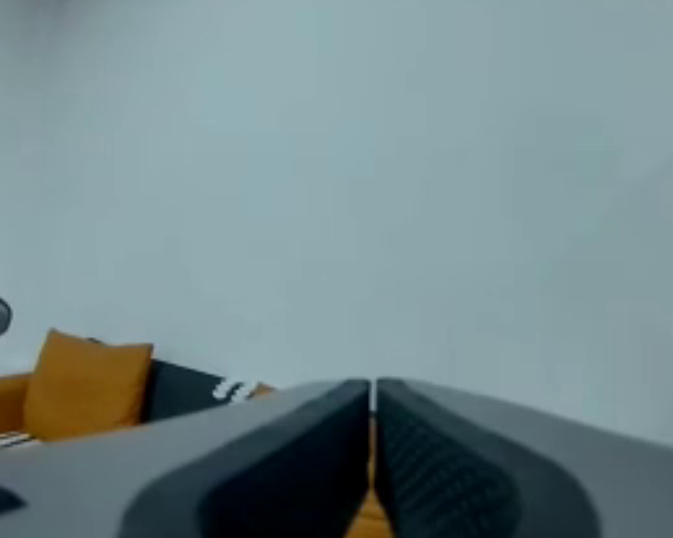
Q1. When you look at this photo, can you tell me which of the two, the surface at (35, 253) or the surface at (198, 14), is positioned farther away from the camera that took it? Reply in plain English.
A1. The surface at (35, 253) is further away.

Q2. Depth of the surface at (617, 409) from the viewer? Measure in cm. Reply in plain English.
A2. Approximately 67.0 cm.

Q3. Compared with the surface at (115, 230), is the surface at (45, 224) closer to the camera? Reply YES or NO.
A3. NO.

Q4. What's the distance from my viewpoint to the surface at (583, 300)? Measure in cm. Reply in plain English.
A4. Its depth is about 69.1 cm.

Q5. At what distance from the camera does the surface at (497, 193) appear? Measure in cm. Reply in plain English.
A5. Looks like 75.4 cm.

